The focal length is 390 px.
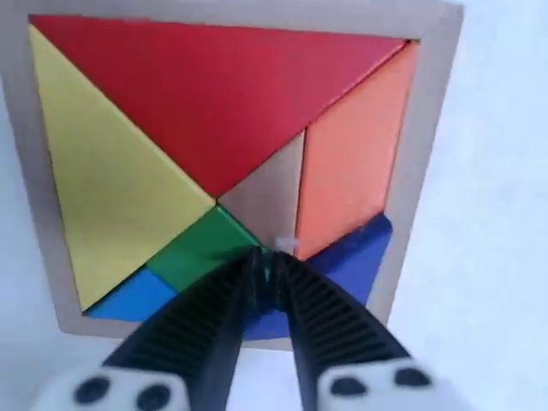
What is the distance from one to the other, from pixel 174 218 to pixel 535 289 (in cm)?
13.7

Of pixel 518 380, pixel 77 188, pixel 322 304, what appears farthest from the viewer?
pixel 518 380

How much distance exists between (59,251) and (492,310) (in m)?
0.165

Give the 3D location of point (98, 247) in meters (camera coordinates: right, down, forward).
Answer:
(-0.059, 0.017, 0.136)

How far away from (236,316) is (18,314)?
4.41 inches

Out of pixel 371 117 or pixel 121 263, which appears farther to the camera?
pixel 121 263

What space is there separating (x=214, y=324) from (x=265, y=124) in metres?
0.057

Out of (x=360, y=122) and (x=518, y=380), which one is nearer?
(x=360, y=122)

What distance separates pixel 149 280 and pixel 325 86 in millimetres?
90

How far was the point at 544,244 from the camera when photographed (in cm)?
13.9

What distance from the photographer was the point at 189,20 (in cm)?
10.4

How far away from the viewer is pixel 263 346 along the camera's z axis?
6.07 inches

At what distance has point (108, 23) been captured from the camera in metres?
0.105

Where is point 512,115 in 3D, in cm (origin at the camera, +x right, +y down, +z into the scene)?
(7.5, -2.6, 12.0)

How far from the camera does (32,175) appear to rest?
126 millimetres

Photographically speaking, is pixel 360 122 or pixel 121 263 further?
pixel 121 263

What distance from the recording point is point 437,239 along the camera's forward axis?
14.1 centimetres

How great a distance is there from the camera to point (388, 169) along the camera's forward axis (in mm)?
121

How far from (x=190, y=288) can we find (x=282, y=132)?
0.052 metres

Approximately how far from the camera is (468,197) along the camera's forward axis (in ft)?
0.435

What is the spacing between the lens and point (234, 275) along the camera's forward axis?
11.5 cm

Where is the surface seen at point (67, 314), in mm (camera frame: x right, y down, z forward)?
(-78, 45, 151)

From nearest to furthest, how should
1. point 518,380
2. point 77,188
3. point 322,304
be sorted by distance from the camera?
point 322,304
point 77,188
point 518,380
